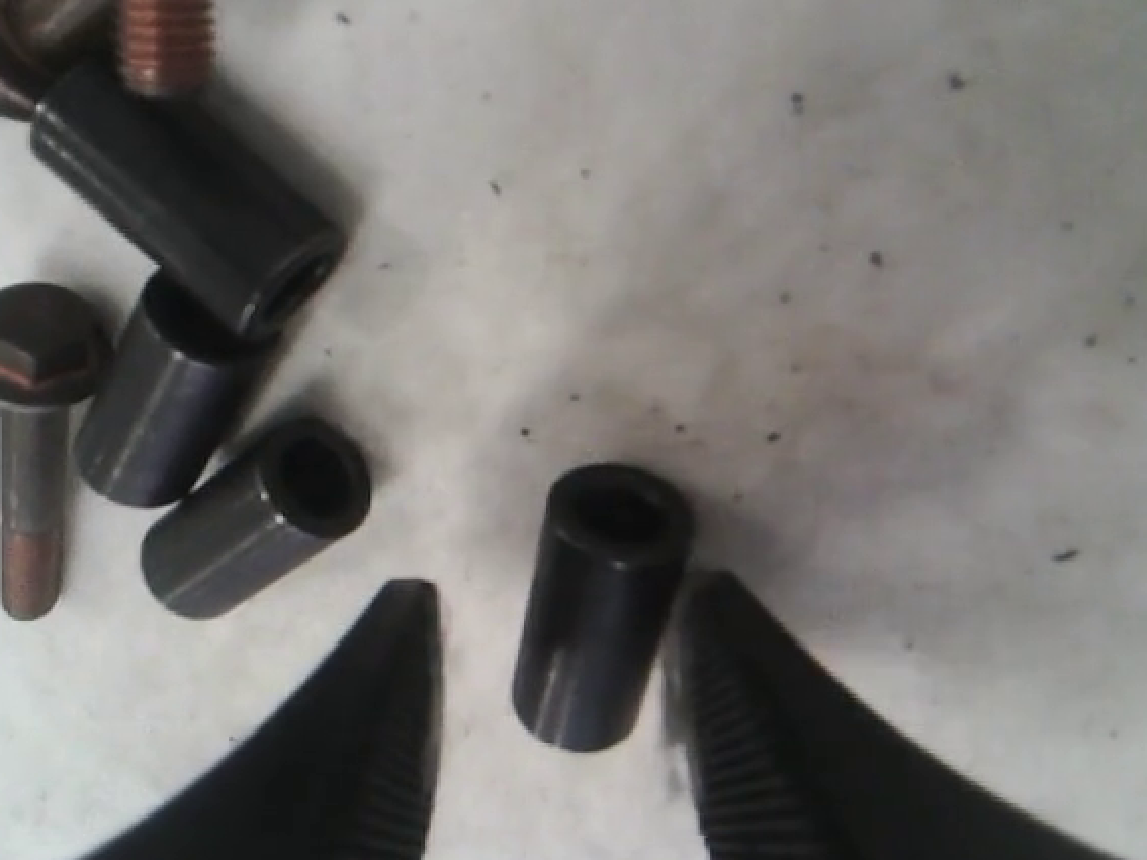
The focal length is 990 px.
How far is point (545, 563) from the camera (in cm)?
12.0
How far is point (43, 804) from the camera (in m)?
0.229
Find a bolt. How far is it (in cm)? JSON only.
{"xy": [27, 440], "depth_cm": 15.3}
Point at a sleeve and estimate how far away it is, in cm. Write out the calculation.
Pixel: (597, 606)
Endpoints: (574, 751), (631, 466)
Span in the image = √((631 - 574)² + (751 - 466)²) = 291 px
Real span ≈ 3.7 cm
Depth = focal length × real span / span in the image = 990 × 3.7 / 291 = 12.6 cm
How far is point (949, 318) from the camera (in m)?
0.101
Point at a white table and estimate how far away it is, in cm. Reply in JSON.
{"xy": [917, 296], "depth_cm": 10.1}
